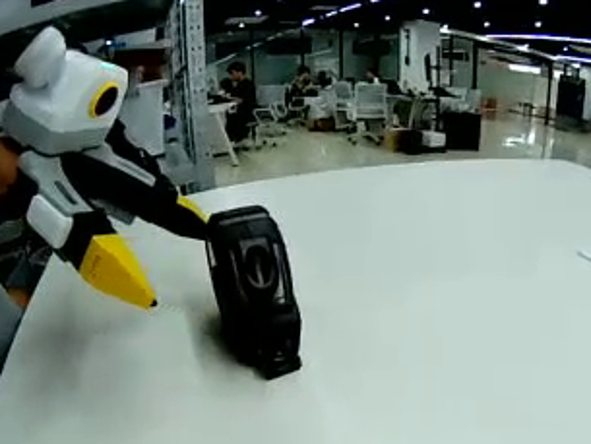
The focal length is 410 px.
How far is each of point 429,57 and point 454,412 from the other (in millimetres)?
6158

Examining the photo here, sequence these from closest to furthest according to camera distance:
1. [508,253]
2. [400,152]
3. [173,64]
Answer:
[508,253], [173,64], [400,152]

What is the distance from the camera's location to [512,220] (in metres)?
0.471

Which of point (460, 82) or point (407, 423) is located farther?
point (460, 82)

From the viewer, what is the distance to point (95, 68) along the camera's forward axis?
0.778 feet

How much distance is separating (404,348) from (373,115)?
196.67 inches

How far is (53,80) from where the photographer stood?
0.221 metres

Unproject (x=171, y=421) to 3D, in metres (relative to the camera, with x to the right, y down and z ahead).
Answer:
(-0.073, 0.108, 0.203)

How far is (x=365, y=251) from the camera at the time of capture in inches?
15.70

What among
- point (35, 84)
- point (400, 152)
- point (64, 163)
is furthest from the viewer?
point (400, 152)

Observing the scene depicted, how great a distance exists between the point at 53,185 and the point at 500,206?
530 millimetres

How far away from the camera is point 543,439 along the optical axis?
0.163m

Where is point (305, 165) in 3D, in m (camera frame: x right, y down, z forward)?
(0.086, -0.543, 3.922)

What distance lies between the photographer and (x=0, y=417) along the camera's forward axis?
205 millimetres

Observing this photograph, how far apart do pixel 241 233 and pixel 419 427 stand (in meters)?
0.153

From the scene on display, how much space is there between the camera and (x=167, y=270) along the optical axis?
15.47 inches

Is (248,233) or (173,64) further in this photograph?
(173,64)

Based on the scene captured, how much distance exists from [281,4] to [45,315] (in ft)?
20.890

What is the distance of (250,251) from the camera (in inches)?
9.69

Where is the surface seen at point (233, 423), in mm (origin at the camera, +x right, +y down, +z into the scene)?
(-36, 106, 199)

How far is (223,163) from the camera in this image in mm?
4356

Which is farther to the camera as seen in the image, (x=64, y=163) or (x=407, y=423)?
(x=64, y=163)

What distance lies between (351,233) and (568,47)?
6.936 m
